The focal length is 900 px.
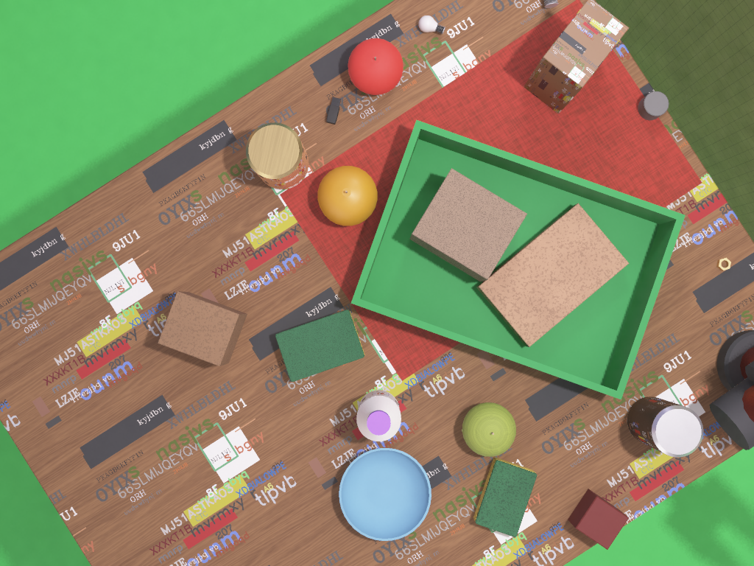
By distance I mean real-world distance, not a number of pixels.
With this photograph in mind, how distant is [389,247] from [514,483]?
368 mm

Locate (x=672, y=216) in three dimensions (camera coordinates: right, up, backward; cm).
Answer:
(39.4, 8.9, -119.4)

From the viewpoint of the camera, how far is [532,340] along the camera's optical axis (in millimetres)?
1230

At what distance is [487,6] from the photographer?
50.38 inches

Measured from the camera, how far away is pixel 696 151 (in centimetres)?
185.4

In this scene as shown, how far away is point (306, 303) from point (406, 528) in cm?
34.1

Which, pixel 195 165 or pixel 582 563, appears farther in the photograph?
pixel 582 563

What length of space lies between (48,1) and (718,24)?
139.2 centimetres

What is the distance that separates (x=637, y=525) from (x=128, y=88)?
146.2 cm

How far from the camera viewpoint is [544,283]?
123.2 centimetres

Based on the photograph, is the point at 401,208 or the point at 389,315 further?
the point at 401,208

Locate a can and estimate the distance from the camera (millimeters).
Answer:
(277, 155), 1163 millimeters

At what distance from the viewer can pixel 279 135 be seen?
116.4 centimetres

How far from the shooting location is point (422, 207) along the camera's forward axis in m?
1.268

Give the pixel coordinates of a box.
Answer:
[467, 225]

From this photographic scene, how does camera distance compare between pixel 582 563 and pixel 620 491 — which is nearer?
pixel 620 491

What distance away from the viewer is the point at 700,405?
1.262 m

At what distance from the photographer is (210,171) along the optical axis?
1274 millimetres

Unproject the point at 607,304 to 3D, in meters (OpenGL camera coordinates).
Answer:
(0.325, -0.031, -1.263)
